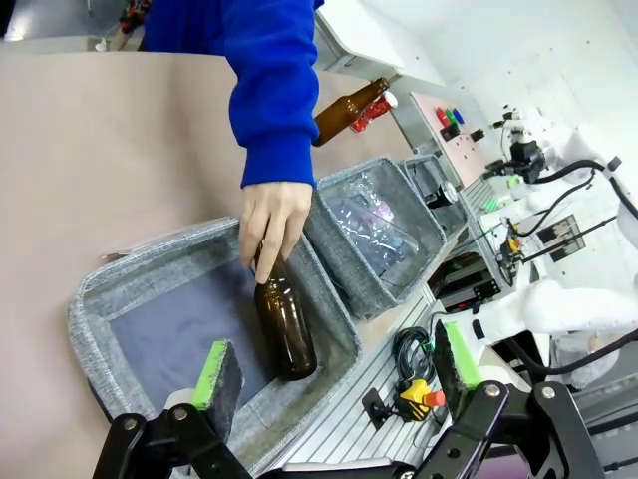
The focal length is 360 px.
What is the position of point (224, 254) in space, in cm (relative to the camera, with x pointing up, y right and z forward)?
(-1.3, -12.0, 44.6)

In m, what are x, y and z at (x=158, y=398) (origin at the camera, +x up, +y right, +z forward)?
(-0.155, -0.163, 0.318)

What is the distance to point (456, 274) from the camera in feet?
8.042

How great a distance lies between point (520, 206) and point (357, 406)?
5.190ft

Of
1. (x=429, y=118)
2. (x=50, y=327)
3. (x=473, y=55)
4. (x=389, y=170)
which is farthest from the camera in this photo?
(x=473, y=55)

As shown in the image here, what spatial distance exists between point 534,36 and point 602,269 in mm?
2269

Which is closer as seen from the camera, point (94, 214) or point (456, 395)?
point (456, 395)

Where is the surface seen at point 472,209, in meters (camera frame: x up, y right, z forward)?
(0.195, 0.829, 1.847)

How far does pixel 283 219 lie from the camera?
0.382m

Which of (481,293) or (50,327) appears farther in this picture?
(481,293)

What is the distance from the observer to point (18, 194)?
278 millimetres

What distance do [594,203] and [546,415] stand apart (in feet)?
11.405

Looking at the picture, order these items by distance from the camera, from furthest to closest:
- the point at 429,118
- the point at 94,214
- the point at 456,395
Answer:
the point at 429,118
the point at 94,214
the point at 456,395

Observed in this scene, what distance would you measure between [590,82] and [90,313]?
367.5 centimetres

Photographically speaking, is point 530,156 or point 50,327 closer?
point 50,327

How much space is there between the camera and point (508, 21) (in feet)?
8.482

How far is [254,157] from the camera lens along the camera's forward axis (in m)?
0.385

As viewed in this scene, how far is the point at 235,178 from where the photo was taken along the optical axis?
1.695 ft

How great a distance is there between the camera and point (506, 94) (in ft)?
9.291

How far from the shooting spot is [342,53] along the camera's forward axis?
1.178m

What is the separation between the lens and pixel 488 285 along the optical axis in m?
1.894

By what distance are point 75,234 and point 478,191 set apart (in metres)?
2.215

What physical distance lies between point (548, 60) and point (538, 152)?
2.724 meters
